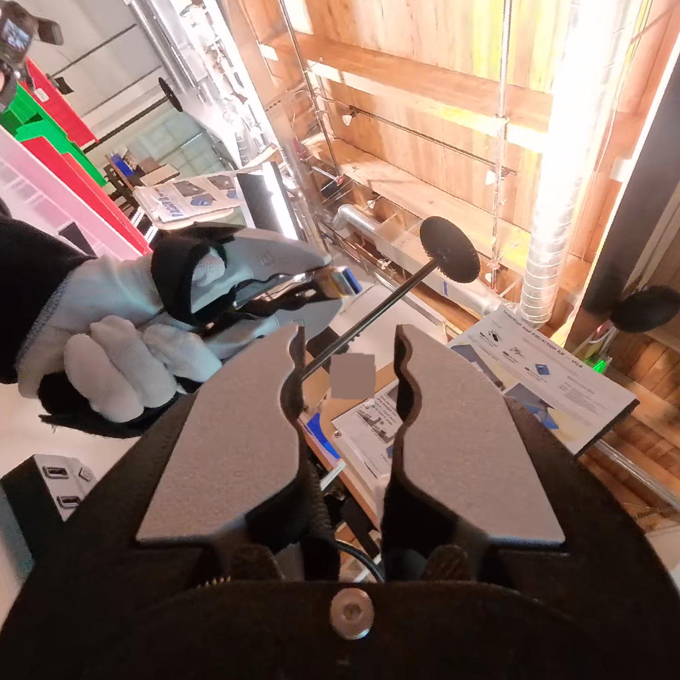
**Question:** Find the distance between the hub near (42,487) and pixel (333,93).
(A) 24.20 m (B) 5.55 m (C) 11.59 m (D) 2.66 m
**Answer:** B

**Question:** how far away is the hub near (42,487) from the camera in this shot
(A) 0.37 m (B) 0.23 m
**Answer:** B

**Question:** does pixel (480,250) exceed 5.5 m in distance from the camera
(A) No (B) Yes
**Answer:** A

